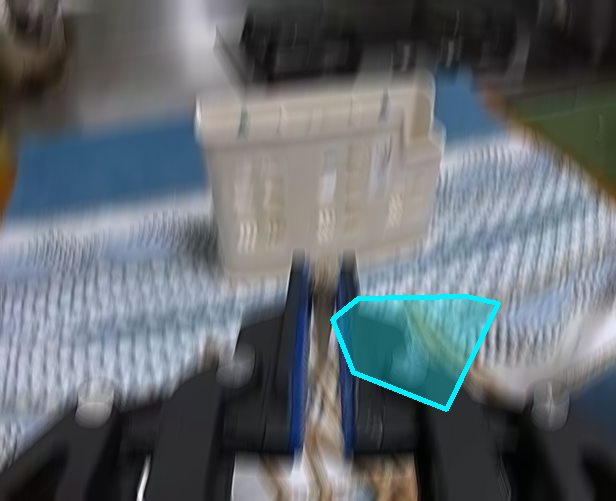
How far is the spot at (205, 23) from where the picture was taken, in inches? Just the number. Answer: 38.4
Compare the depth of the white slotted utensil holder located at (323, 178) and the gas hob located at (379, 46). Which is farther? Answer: gas hob
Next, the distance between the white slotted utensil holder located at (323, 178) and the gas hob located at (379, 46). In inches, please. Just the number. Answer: 28.8
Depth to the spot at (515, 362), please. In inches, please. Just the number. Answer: 12.8
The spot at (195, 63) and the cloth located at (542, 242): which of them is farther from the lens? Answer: spot at (195, 63)
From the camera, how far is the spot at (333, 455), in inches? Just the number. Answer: 11.0
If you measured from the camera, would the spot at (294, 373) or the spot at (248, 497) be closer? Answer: spot at (294, 373)
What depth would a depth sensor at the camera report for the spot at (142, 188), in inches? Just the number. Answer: 19.3
